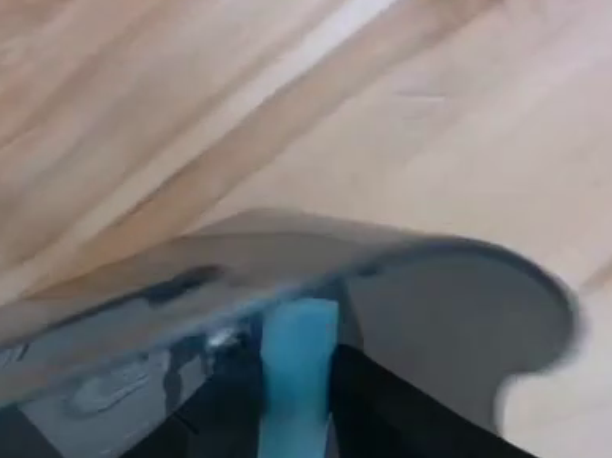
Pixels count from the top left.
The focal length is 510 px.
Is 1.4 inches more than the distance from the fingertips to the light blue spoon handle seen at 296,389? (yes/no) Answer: yes
